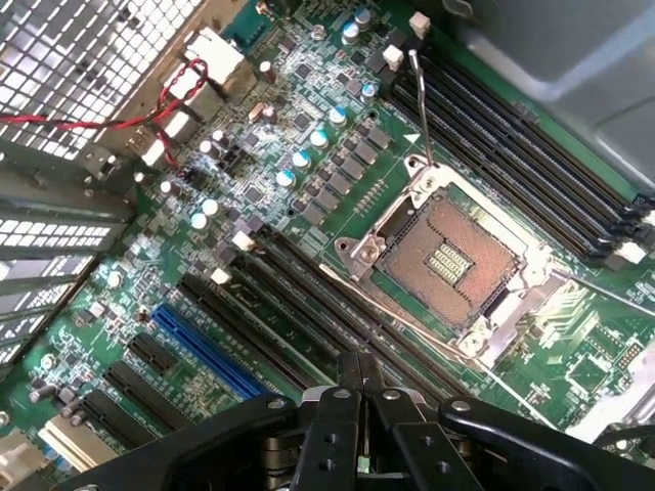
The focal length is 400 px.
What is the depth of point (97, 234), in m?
0.197
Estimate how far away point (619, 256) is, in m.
0.191
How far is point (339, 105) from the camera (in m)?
0.211
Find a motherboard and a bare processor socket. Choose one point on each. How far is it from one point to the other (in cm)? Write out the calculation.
Motherboard: at (308, 184), depth ≈ 21.1 cm
Bare processor socket: at (445, 261), depth ≈ 20.7 cm
Gap across the image ≈ 8.1 cm
Depth gap = 21.1 − 20.7 = 0.4 cm
Straight-line distance = √(gap across the image² + depth gap²) = √(8.1² + 0.4²) = 8.1 cm
